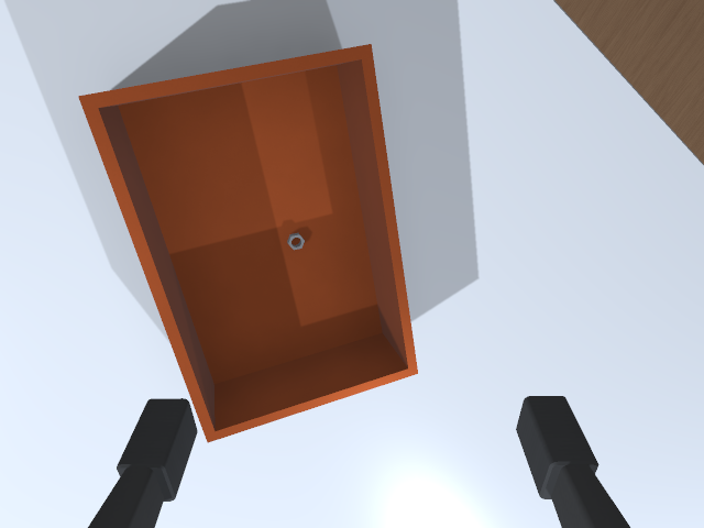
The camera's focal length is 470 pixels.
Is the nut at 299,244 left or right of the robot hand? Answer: Left!
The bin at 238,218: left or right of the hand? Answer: Left, I think.
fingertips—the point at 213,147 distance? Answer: Estimated at 21.2 cm.
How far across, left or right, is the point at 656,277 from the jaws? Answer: About 27.1 cm to the right, I think.
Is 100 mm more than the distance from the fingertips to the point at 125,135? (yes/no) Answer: no
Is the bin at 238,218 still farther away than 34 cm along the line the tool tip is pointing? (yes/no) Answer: no
